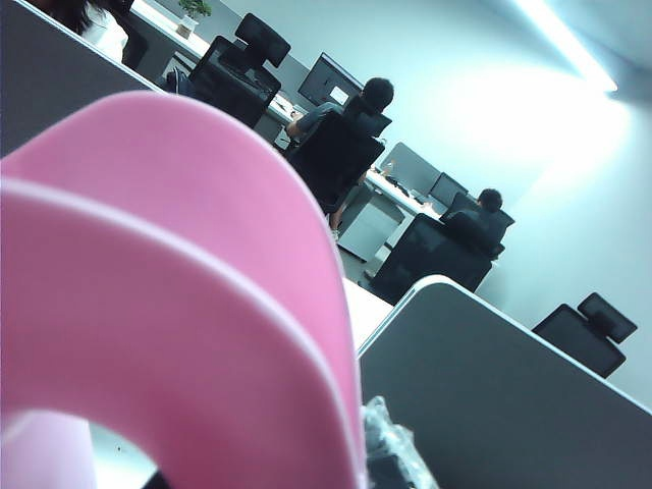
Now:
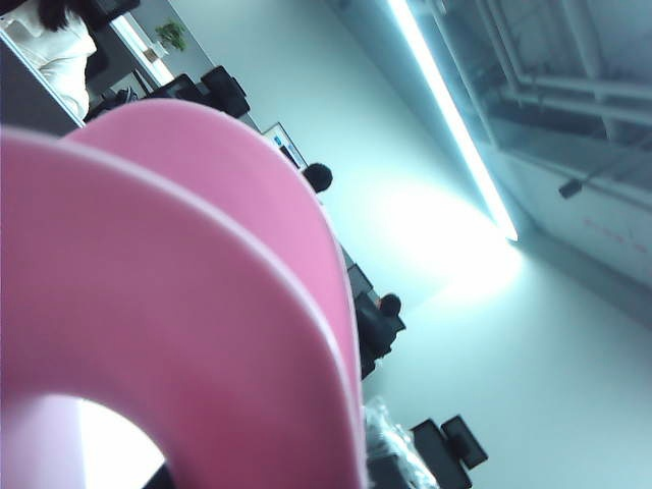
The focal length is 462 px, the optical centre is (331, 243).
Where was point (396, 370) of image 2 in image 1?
[514, 265]
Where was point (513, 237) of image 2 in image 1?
[612, 89]
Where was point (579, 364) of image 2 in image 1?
out of view
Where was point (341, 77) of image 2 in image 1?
out of view
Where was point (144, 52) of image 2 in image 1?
[176, 30]
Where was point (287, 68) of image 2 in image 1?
out of view
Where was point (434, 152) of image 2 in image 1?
[496, 25]
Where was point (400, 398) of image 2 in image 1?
[526, 292]
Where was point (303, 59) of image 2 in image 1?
out of view
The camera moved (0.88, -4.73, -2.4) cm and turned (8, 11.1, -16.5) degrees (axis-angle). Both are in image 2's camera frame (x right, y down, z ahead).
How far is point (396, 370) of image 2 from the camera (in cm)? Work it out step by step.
Same point in image 1: (514, 265)
Lens distortion: small
With the camera's turn undone = (514, 265) rotated by (-8, -11.1, 16.5) degrees = (399, 364)
Disparity in y = 364 - 370 = -6 px, too small to triangulate
Depth by eye: about 377.4 cm
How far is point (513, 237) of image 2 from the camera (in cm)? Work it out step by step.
Same point in image 1: (612, 89)
Lens distortion: small
With the camera's turn undone = (612, 89) rotated by (-8, -11.1, 16.5) degrees = (516, 231)
Disparity in y = 231 - 237 = -6 px, too small to triangulate
Depth by eye: about 416.7 cm
